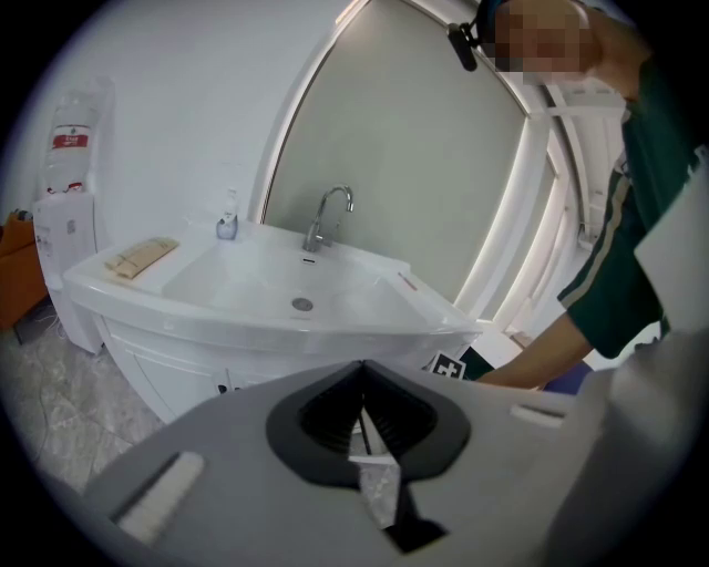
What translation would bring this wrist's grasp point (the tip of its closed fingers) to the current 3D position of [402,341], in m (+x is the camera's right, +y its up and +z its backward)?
(0.082, -0.062, -0.199)

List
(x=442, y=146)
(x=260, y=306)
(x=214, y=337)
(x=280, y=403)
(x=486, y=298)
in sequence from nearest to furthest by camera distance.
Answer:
(x=280, y=403), (x=214, y=337), (x=260, y=306), (x=442, y=146), (x=486, y=298)

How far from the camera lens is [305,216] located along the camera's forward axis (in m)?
0.726

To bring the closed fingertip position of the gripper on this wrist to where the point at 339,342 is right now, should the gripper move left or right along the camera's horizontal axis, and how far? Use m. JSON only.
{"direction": "left", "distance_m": 0.035}

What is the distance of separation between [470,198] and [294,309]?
4.121ft

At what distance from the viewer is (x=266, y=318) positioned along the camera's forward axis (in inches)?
8.26

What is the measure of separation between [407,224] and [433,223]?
0.657 ft

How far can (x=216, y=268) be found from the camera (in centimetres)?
39.4

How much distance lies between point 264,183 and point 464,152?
1150mm

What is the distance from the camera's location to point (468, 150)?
772 mm

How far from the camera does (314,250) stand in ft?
1.989

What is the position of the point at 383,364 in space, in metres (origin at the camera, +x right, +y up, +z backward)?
(0.017, -0.051, -0.097)

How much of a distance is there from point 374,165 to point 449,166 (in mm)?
488

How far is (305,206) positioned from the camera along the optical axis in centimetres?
70.6

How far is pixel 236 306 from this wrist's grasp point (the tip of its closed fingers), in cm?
43.6

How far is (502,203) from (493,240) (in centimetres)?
33.3

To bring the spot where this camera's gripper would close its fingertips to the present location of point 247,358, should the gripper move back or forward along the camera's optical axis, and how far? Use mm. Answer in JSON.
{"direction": "forward", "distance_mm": 115}

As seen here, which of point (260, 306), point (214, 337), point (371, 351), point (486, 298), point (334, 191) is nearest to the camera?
point (214, 337)

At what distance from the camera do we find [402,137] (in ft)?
2.189

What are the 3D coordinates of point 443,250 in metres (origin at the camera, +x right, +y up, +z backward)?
(0.605, 0.223, -1.074)

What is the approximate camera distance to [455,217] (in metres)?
0.977

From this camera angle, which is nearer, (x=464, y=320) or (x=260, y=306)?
(x=260, y=306)

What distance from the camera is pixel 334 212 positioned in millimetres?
755

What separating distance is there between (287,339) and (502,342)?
1779 millimetres

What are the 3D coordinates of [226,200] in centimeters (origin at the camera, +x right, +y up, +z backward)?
(-39.4, 24.8, -40.0)

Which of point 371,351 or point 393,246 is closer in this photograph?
point 371,351

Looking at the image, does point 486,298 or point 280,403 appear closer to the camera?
point 280,403
